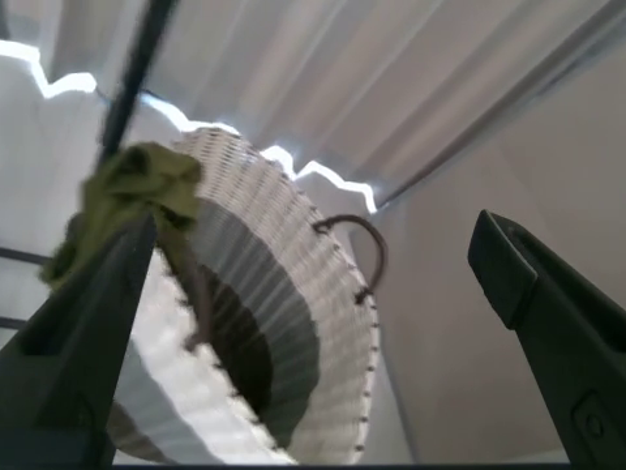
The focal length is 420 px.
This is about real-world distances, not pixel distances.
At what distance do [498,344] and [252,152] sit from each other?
0.757 metres

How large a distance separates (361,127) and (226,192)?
0.791 m

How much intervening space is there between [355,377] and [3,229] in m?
0.747

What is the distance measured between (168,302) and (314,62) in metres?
0.974

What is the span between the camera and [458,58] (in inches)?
50.54

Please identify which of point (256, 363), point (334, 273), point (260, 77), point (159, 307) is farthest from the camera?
point (260, 77)

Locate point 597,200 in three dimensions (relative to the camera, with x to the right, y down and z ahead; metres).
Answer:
(0.631, -0.077, 0.971)

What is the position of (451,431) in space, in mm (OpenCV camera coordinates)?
(343, 488, 1066)

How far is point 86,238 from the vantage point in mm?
448

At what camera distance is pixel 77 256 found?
1.516 feet

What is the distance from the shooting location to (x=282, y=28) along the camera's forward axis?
3.659 ft

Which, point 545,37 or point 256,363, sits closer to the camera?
point 256,363

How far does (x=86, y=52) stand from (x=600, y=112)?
1273 mm

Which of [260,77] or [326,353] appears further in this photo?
[260,77]

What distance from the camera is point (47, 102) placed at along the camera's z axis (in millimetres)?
1027

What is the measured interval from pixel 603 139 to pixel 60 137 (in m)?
1.290

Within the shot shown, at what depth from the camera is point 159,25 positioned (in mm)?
410

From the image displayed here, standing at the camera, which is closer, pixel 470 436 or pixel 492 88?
pixel 470 436

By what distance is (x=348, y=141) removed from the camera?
4.847 ft

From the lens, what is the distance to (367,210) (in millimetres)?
1664

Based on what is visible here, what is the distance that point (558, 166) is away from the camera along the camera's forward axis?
105.2 cm

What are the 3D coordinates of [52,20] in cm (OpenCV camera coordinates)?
(-63.8, -52.7, 97.4)

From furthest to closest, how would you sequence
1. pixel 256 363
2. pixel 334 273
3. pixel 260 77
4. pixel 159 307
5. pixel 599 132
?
pixel 260 77, pixel 599 132, pixel 256 363, pixel 334 273, pixel 159 307
